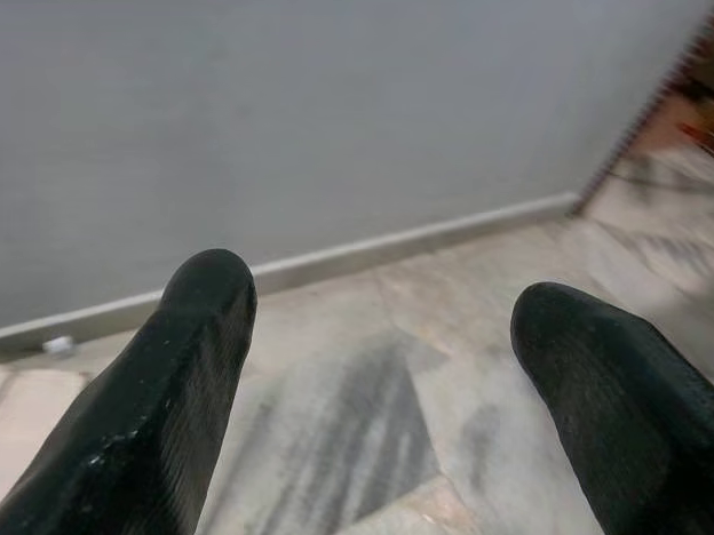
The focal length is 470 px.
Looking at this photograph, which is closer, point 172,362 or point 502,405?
point 172,362

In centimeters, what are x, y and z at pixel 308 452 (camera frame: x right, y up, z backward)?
(-8.8, -33.5, -84.1)

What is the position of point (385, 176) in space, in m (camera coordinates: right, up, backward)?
(0.056, 0.180, -0.926)

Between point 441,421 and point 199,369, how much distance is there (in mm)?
918

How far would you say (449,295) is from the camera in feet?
3.69

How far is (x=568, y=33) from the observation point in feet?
2.82

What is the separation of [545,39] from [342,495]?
89.7 centimetres

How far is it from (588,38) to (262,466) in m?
1.00

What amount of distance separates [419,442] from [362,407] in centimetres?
12.7

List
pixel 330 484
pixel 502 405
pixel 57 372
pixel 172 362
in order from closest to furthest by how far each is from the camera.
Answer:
pixel 172 362, pixel 57 372, pixel 330 484, pixel 502 405

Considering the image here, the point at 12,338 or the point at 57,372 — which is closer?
the point at 57,372

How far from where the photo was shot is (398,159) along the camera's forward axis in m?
0.91

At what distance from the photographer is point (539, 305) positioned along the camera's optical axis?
0.10 meters

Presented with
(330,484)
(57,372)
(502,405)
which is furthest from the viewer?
(502,405)

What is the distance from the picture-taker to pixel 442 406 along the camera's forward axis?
937mm

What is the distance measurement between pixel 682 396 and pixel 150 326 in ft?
0.25

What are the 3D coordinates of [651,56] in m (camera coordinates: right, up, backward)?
(0.646, 0.463, -1.016)

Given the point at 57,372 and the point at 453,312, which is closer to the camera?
the point at 57,372

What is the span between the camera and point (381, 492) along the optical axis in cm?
82.1

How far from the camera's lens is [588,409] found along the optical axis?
7.7cm

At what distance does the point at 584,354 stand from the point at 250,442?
2.767 feet

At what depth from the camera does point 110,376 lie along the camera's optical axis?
0.06 meters

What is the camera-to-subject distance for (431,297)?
3.639ft
